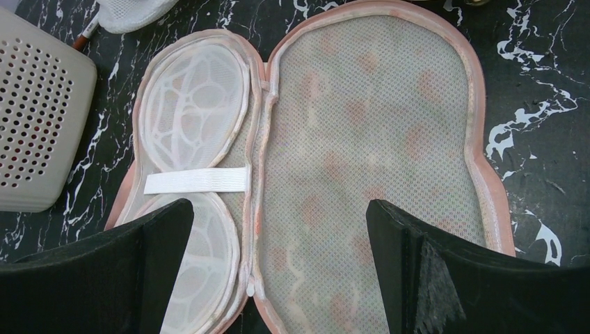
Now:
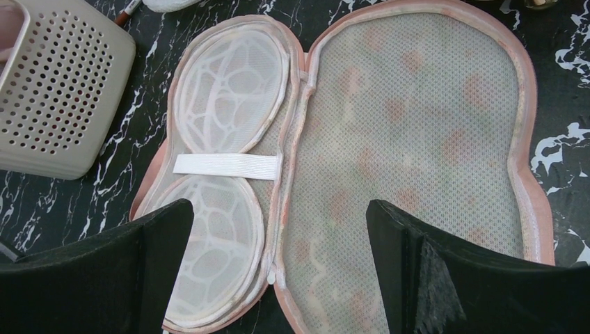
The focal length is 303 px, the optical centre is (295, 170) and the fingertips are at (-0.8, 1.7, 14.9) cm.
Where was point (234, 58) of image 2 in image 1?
[196, 73]
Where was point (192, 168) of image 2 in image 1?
[163, 187]
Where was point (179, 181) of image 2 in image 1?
[151, 202]
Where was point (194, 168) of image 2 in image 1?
[165, 187]
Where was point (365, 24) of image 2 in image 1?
[320, 30]
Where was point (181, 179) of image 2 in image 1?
[152, 200]
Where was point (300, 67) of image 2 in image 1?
[261, 77]
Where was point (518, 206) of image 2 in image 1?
[476, 193]
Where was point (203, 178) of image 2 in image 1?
[175, 196]
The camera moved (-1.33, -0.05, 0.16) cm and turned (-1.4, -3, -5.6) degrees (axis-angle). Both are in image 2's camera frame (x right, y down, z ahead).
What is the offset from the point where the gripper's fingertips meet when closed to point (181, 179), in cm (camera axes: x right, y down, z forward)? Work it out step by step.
Same point in image 1: (152, 200)
Lens distortion: small
Corrected for the turn = (152, 200) rotated by (1.4, 3, 5.6) degrees = (169, 179)
Disparity in x = 169 − 181 = -12 px
Pixels from centre = 169 − 295 = -126 px
Depth = (focal length × move right − pixels from centre × move ahead) ÷ disparity = (303 × (-1.33) − (-126) × 0.16) ÷ (-12) = (-402.99 − (-20.16)) ÷ (-12) = -382.83 ÷ (-12) = 31.9 cm
Right of the camera = (x − centre x) × depth ÷ focal length = (181 − 295) × 31.9 ÷ 303 = -12.0 cm
Down from the camera = (y − centre y) × depth ÷ focal length = (179 − 170) × 31.9 ÷ 303 = 0.9 cm
From the fingertips = (right, down, depth) − fingertips = (-12.0, 0.9, 31.9) − (-0.8, 1.7, 14.9) = (-11.2, -0.8, 17.0) cm
Is that point where the fingertips would close? no
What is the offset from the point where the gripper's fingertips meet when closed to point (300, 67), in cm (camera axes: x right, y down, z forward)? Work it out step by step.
Same point in image 1: (261, 77)
Lens distortion: small
Corrected for the turn = (261, 77) rotated by (1.4, 3, 5.6) degrees = (286, 67)
Disparity in x = 286 − 300 = -14 px
Pixels from centre = 286 − 295 = -9 px
Depth = (focal length × move right − pixels from centre × move ahead) ÷ disparity = (303 × (-1.33) − (-9) × 0.16) ÷ (-14) = (-402.99 − (-1.44)) ÷ (-14) = -401.55 ÷ (-14) = 28.7 cm
Right of the camera = (x − centre x) × depth ÷ focal length = (300 − 295) × 28.7 ÷ 303 = 0.5 cm
Down from the camera = (y − centre y) × depth ÷ focal length = (67 − 170) × 28.7 ÷ 303 = -9.8 cm
From the fingertips = (right, down, depth) − fingertips = (0.5, -9.8, 28.7) − (-0.8, 1.7, 14.9) = (1.3, -11.5, 13.8) cm
Is that point where the fingertips would close? no
